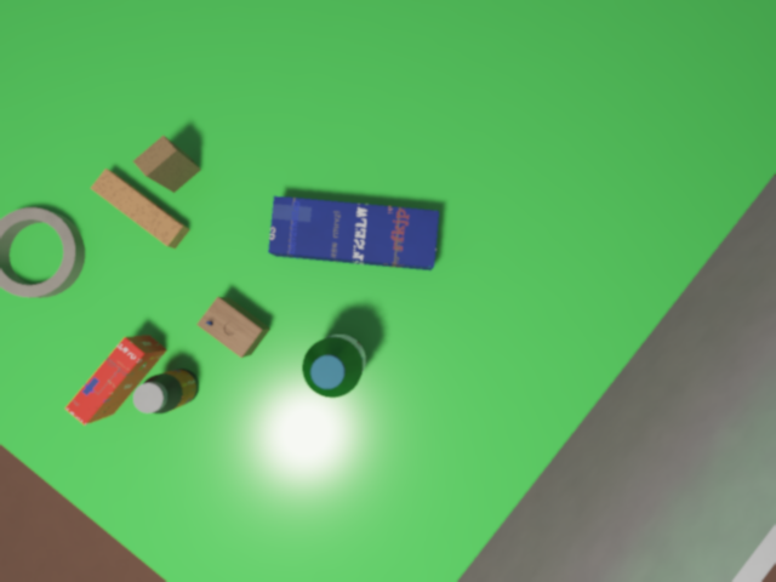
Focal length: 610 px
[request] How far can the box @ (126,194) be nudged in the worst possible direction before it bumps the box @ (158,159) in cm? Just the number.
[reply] 2.3
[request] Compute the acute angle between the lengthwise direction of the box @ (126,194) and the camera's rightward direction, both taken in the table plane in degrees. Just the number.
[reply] 37
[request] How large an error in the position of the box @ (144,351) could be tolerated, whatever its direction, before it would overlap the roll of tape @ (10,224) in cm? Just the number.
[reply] 10.8
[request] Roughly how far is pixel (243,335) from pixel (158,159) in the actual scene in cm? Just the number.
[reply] 20.6
